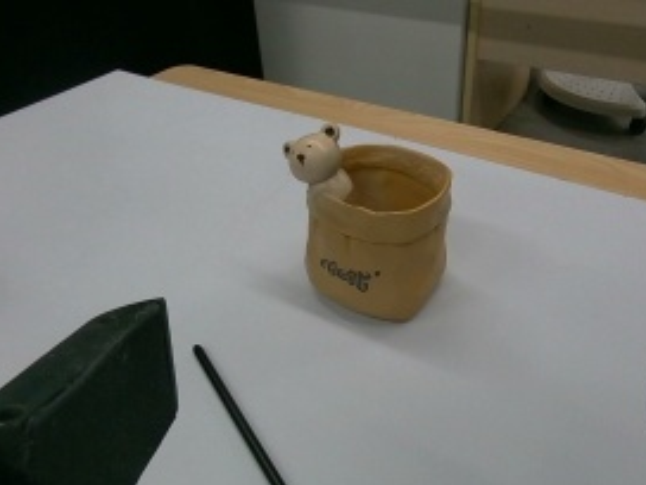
**Question:** For my lab report, what is the width of the tan sack-shaped holder at [378, 231]?
A. 0.07 meters
B. 0.12 meters
C. 0.04 meters
**Answer:** A

